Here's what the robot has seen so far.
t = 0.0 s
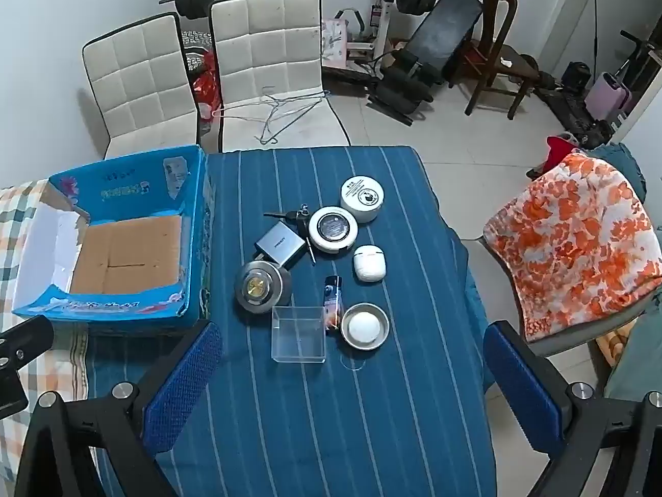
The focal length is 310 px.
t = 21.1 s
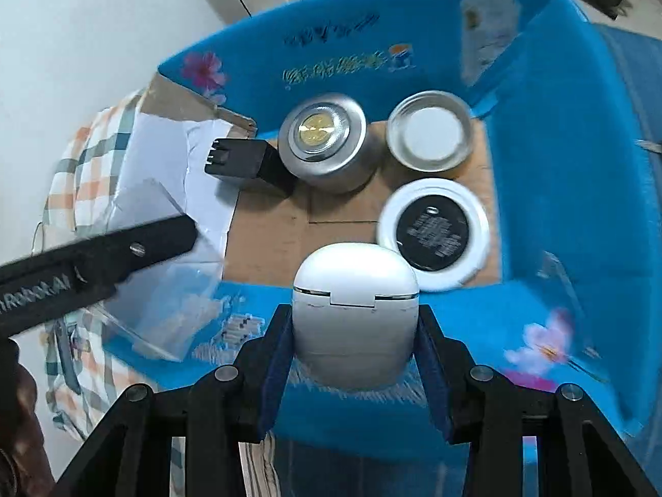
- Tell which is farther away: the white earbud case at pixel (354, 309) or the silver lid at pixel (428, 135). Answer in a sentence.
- The silver lid is further away.
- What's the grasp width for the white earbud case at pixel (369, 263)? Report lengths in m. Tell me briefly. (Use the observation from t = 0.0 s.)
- 0.047 m, roughly.
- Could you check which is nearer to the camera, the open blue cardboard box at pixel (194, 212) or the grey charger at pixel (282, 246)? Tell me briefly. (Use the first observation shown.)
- Looks like the open blue cardboard box.
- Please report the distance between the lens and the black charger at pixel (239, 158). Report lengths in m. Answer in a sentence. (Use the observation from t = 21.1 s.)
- It's roughly 0.222 m from the lens.
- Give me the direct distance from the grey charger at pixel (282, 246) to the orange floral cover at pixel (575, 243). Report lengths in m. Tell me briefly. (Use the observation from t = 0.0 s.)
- Best guess: 0.628 m.
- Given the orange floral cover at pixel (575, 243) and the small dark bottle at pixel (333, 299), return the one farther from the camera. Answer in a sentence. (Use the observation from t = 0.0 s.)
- It's the orange floral cover.
